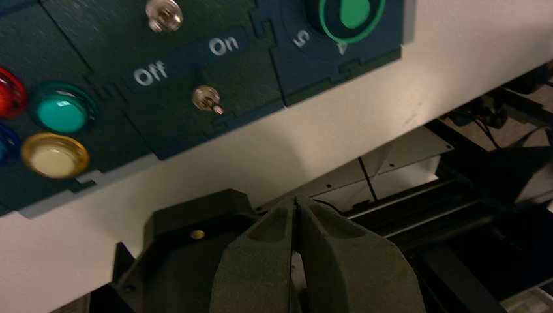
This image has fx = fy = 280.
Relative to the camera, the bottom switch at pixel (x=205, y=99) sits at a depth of 186mm.
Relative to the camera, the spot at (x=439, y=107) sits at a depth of 392mm.
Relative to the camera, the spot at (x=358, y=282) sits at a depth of 69mm.
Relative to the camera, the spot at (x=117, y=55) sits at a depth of 156mm.
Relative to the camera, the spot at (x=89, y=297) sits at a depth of 399mm.
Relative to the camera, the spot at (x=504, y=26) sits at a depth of 345mm.
